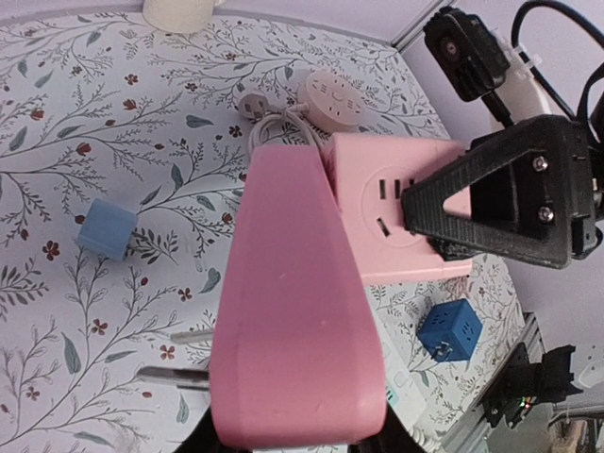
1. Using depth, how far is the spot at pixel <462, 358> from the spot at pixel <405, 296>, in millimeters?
114 millimeters.
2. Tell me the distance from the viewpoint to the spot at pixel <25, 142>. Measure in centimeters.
23.2 centimeters.
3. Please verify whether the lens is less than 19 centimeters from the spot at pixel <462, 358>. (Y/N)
N.
